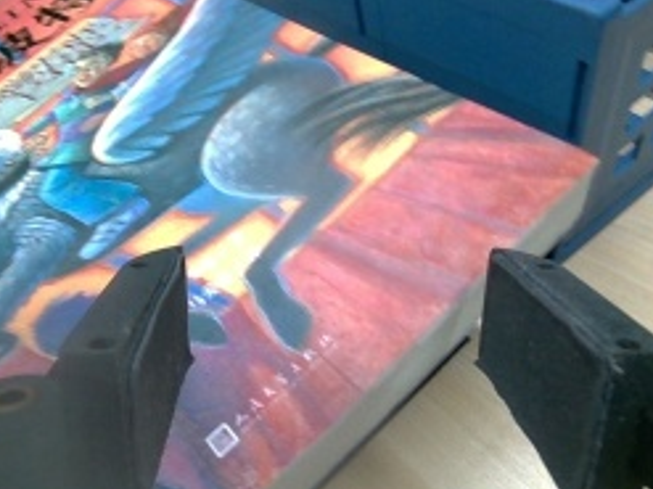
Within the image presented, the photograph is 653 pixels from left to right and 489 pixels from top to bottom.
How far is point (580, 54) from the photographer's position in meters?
0.145

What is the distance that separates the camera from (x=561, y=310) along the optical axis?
7.9 cm

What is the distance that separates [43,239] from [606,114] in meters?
0.158

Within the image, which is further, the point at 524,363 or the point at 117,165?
the point at 117,165

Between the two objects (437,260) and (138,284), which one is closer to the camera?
(138,284)

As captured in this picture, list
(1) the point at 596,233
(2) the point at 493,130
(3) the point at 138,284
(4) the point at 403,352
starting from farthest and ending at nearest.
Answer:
1. (1) the point at 596,233
2. (2) the point at 493,130
3. (4) the point at 403,352
4. (3) the point at 138,284

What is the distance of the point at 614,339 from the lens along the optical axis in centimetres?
7.1

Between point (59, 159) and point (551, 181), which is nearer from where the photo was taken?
point (551, 181)

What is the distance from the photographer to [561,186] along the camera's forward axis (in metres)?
0.131

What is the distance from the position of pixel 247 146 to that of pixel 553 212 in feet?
0.265

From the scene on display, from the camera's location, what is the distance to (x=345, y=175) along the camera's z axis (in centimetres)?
14.6

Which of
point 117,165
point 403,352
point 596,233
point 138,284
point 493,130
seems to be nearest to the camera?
point 138,284

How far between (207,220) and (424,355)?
64mm

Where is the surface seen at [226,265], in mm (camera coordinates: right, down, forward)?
(-25, 5, 139)

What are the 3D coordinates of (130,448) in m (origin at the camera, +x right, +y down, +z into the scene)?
(-0.024, 0.025, 0.069)

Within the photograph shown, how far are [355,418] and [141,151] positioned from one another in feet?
0.337

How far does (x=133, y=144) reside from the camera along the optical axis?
0.566 ft

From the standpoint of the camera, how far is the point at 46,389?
0.063 m

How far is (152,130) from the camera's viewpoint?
174 millimetres

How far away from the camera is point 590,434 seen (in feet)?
0.238

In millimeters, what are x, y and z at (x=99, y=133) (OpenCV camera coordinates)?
(-73, -36, 180)

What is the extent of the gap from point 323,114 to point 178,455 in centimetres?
9.8
